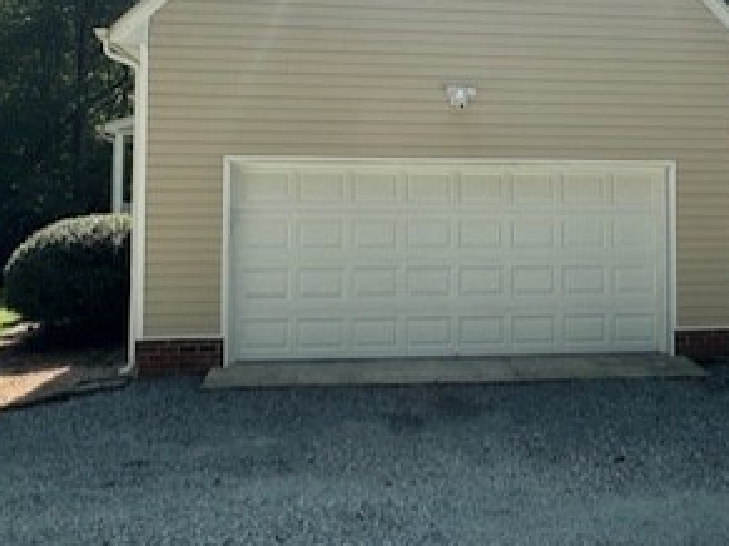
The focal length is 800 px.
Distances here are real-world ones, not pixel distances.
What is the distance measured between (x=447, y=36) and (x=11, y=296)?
624 cm

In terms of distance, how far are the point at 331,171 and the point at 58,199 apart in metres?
14.1

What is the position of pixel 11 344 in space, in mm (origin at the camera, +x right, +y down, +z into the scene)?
(-4554, 874, 10754)

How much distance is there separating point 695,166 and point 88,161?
17599mm

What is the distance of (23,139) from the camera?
74.4ft

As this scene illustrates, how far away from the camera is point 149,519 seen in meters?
5.12

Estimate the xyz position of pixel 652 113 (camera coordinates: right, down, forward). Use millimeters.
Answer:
(3297, -1831, 8850)

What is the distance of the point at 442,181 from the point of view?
8860 millimetres

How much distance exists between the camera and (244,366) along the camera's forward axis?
8.65 meters

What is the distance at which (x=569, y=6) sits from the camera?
28.5 feet

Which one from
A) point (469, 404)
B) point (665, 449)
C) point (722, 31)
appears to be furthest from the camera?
point (722, 31)

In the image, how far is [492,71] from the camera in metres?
8.66

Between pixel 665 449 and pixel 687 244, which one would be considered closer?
pixel 665 449

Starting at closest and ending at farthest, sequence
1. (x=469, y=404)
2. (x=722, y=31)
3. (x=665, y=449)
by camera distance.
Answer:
(x=665, y=449) < (x=469, y=404) < (x=722, y=31)

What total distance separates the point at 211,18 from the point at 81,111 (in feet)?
53.5

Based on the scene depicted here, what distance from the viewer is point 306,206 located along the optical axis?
8729mm

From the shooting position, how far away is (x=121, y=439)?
264 inches

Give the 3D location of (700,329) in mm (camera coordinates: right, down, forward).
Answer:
(3839, 618, 9049)

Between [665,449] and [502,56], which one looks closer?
[665,449]

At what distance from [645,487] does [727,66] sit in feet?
18.4

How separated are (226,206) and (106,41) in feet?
7.46

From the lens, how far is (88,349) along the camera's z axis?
10169 millimetres

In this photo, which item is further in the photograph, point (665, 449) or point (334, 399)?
point (334, 399)
